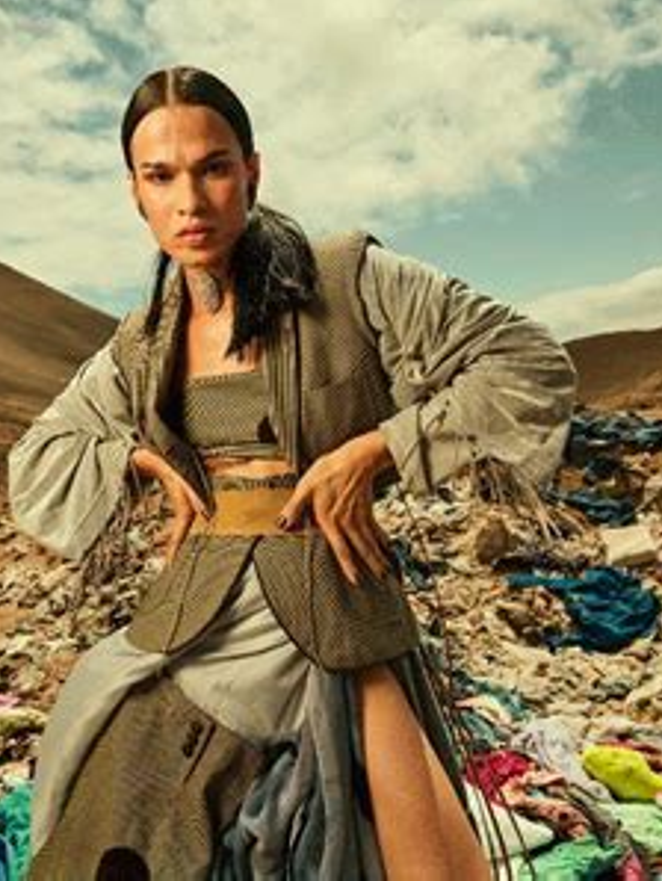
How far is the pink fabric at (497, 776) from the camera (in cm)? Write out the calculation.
Edges: (524, 754), (485, 797)
True size: about 21.1 cm
Size in pixels = sqrt((524 - 485)^2 + (797 - 754)^2) = 58 px
Focal length: about 920 px
Depth = focal length * true size / size in pixels = 920 * 21.1 / 58 = 334.7 cm
